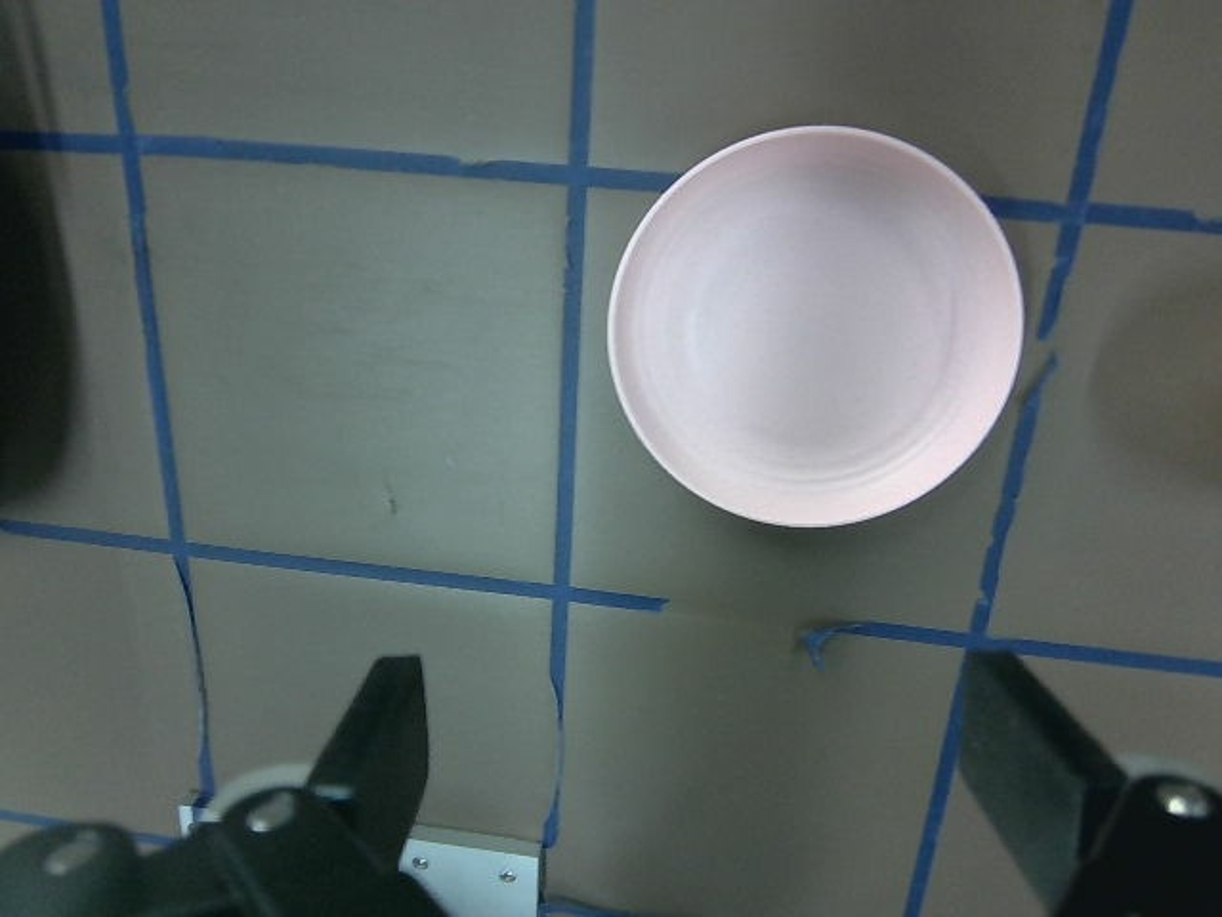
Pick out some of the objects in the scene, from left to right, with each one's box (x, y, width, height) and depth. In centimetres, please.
1. white metal bracket: [178, 802, 362, 115]; 59.7 cm
2. pink plate: [609, 126, 414, 399]; 45.2 cm

